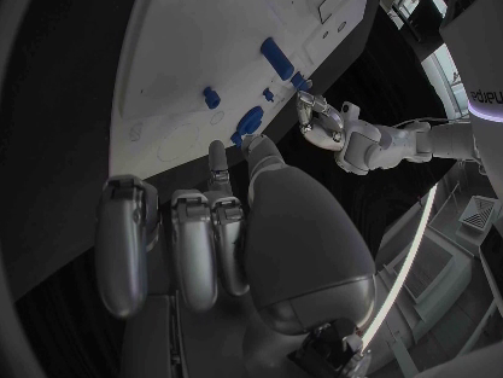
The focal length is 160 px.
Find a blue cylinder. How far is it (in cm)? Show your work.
Position in the image: (275, 57)
Opposite edges: (264, 42), (290, 76)
Size in pixels = sqrt((290 - 264)**2 + (76 - 42)**2) = 43 px
True size ~ 3.7 cm
Depth = focal length * true size / size in pixels = 160 * 3.7 / 43 = 13.8 cm
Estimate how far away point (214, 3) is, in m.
0.08
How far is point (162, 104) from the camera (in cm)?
11.0
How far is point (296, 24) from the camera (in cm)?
16.7
